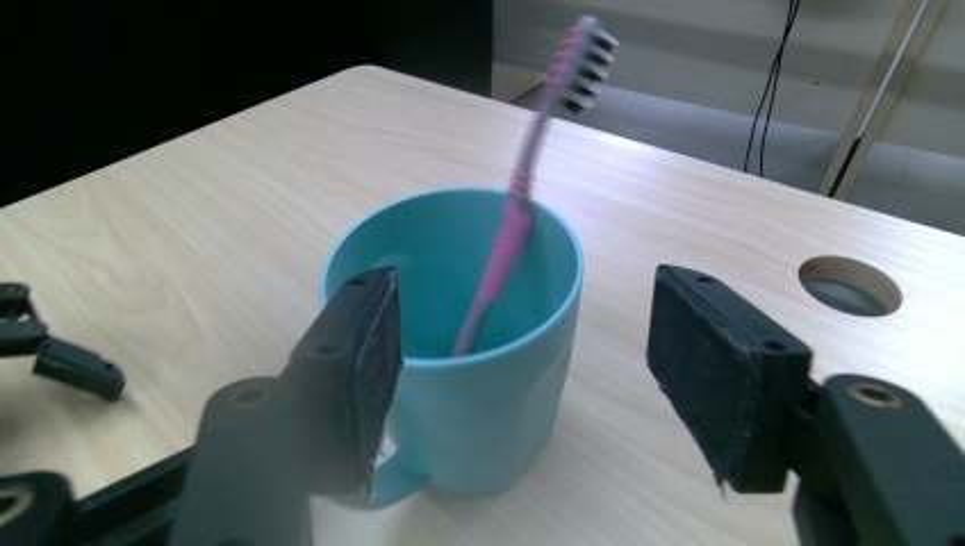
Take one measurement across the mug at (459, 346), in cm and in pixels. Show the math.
Actual size ≈ 12.2 cm
Endpoints: (442, 189), (475, 495)
Size in the image = √((475 − 442)² + (495 − 189)²) = 308 px
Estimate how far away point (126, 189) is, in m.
0.421
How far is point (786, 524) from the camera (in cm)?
18.9
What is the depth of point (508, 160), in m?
0.410
